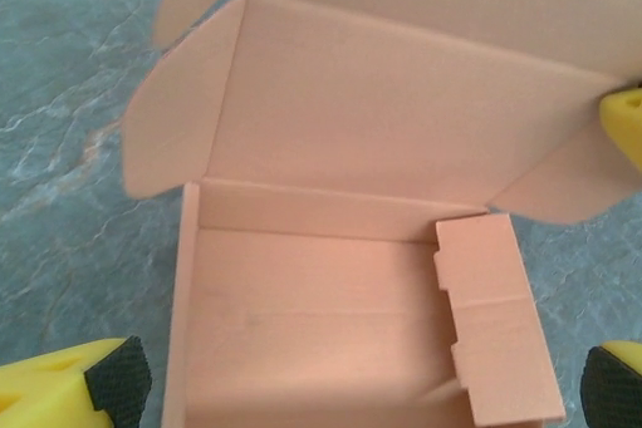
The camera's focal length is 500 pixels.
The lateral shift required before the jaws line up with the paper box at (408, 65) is 1.3cm to the right.
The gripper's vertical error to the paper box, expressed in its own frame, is 3.7cm up.
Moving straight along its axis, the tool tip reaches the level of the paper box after 8.4cm.
